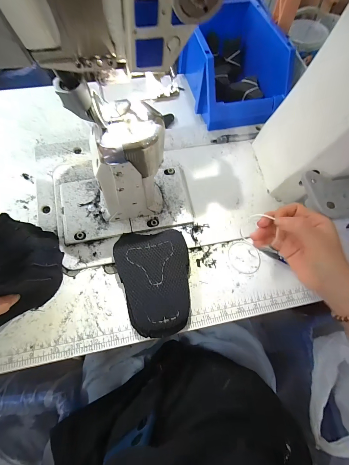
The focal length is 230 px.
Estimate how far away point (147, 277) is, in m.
0.323
